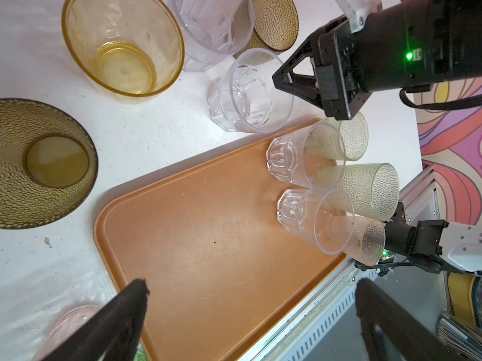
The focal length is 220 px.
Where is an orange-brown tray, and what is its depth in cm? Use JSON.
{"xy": [193, 234], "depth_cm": 29.1}
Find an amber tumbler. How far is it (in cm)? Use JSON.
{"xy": [14, 154], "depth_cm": 19.3}
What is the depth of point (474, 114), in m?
0.55
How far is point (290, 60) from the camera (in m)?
0.23
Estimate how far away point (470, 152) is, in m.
0.59
